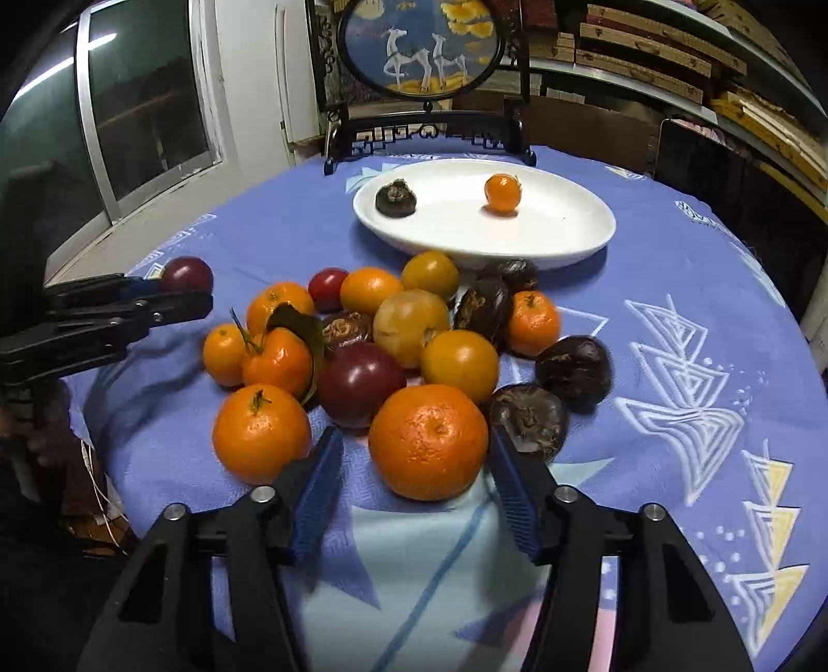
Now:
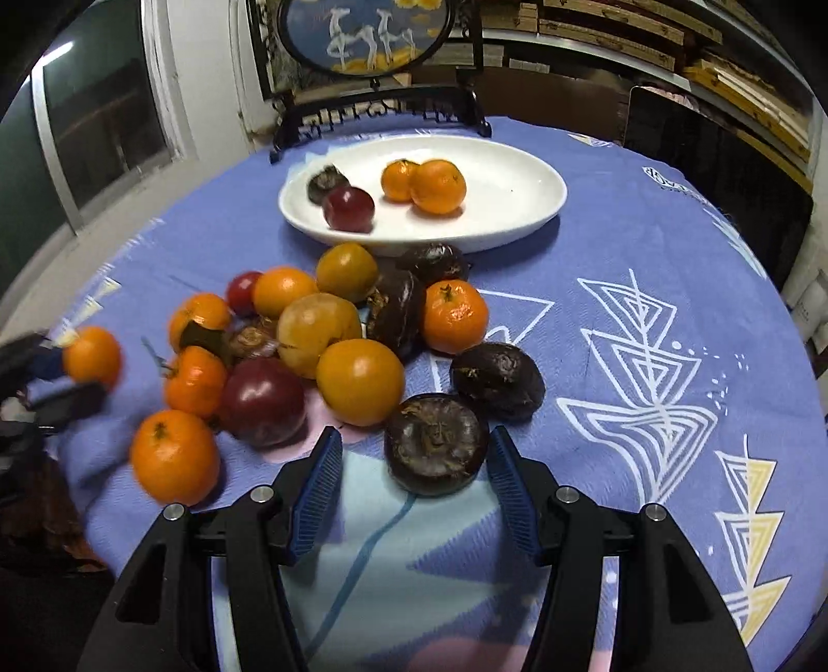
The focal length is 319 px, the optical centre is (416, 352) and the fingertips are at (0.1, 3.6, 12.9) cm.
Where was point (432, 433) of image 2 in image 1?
[523, 416]
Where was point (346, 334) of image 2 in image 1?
[443, 328]
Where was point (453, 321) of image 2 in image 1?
[535, 326]
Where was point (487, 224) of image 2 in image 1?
[545, 247]
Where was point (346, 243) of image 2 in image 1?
[431, 251]
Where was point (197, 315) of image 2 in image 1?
[287, 299]
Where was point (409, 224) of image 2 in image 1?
[478, 241]
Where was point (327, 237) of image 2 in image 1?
[407, 244]
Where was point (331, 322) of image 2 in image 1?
[427, 316]
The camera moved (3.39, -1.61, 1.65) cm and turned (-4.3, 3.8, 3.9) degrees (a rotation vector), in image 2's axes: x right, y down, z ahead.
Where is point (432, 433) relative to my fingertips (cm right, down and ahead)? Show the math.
Same point in image 1: (523, 416)
Lens distortion: too large to triangulate
Estimated depth ≈ 11.6 cm
Right of the camera = (x − centre x) × depth ÷ focal length = (432 − 416) × 11.6 ÷ 319 = 0.6 cm
Down from the camera = (y − centre y) × depth ÷ focal length = (433 − 352) × 11.6 ÷ 319 = 2.9 cm
Offset = (right, down, depth) − fingertips = (0.6, 2.9, 11.6) − (0.1, 3.6, 12.9) = (0.5, -0.7, -1.3) cm
Between the fingers? yes
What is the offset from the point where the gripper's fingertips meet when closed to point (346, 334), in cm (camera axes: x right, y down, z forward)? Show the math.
Same point in image 1: (443, 328)
Lens distortion: small
Corrected for the turn = (443, 328) rotated by (4.3, -3.8, -3.9) degrees = (419, 303)
Disparity in x = 419 − 346 = 73 px
Pixels from centre = 419 − 416 = 3 px
Depth = (focal length × move right − pixels from centre × move ahead) ÷ disparity = (319 × 3.39 − 3 × 1.65) ÷ 73 = (1081.41 − 4.95) ÷ 73 = 1076.46 ÷ 73 = 14.7 cm
Right of the camera = (x − centre x) × depth ÷ focal length = (346 − 416) × 14.7 ÷ 319 = -3.2 cm
Down from the camera = (y − centre y) × depth ÷ focal length = (334 − 352) × 14.7 ÷ 319 = -0.8 cm
Offset = (right, down, depth) − fingertips = (-3.2, -0.8, 14.7) − (0.1, 3.6, 12.9) = (-3.3, -4.4, 1.8) cm
Between the fingers? no
